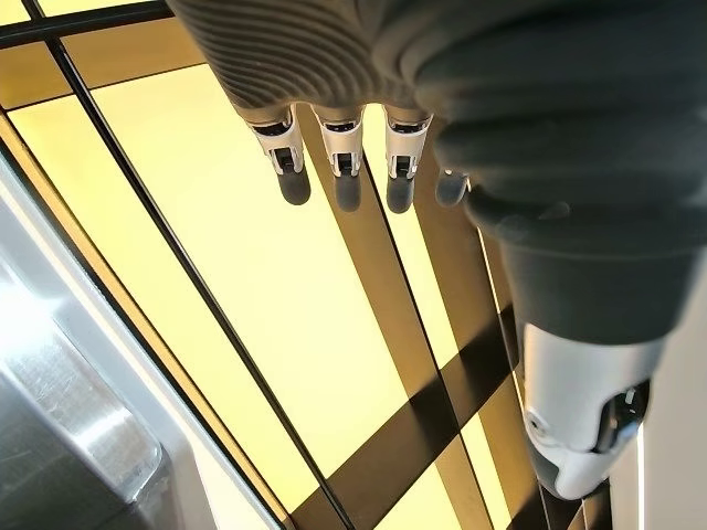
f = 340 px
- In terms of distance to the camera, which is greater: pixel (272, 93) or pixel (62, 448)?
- pixel (62, 448)
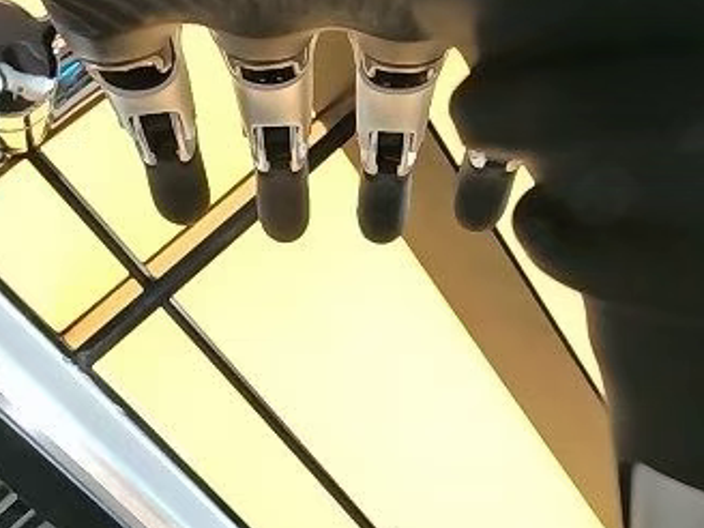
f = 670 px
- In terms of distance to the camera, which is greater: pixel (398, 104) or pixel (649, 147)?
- pixel (398, 104)
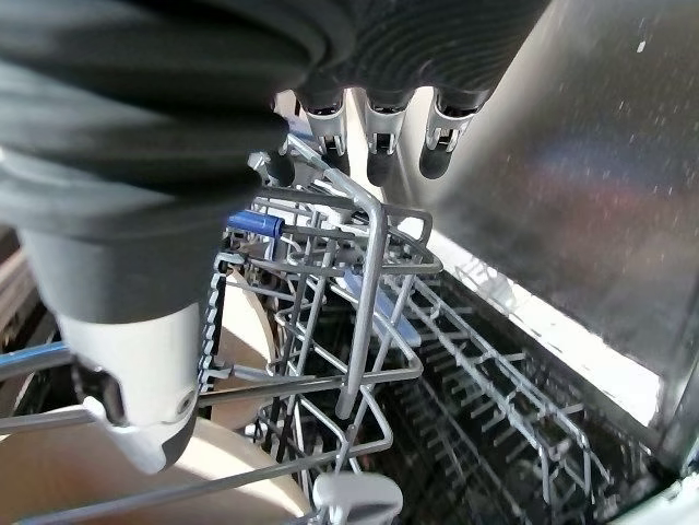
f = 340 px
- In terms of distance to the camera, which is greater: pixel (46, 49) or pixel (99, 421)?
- pixel (99, 421)
